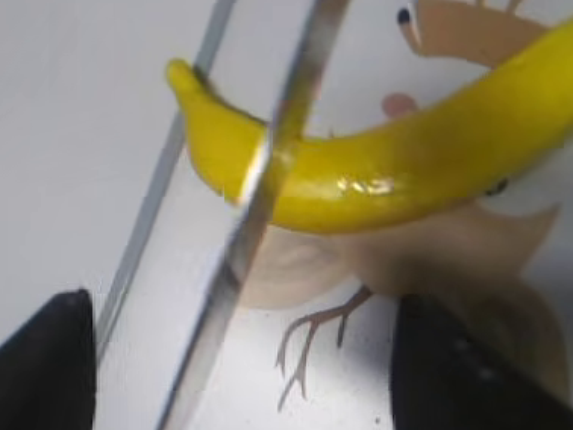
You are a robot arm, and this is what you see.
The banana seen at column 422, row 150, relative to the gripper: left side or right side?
From what I can see, right.
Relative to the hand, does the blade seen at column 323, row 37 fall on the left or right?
right
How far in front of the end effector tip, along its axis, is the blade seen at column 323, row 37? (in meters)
Around 0.204 meters forward.
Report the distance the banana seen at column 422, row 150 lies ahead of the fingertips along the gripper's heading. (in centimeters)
Approx. 14.0 centimeters.
